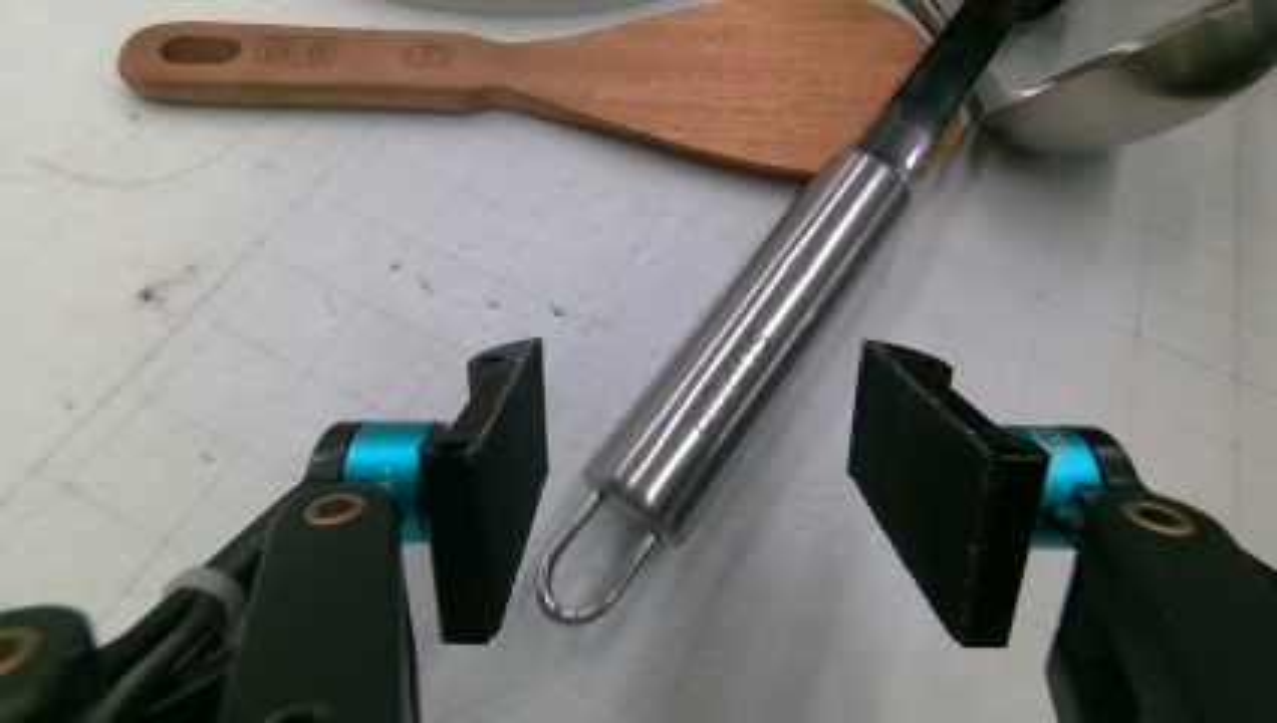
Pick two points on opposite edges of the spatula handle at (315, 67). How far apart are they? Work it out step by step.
Actual size: about 9.6 cm
Endpoints: (122, 60), (501, 74)
Size in pixels = sqrt((501 - 122)^2 + (74 - 60)^2) = 379 px
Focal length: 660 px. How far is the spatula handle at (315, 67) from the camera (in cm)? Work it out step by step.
Depth = focal length * actual size / size in pixels = 660 * 9.6 / 379 = 16.7 cm
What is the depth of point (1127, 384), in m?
0.152
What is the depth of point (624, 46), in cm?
18.5
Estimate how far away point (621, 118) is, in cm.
17.1
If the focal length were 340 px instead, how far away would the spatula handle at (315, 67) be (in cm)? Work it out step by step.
Depth = focal length * actual size / size in pixels = 340 * 9.6 / 379 = 8.6 cm
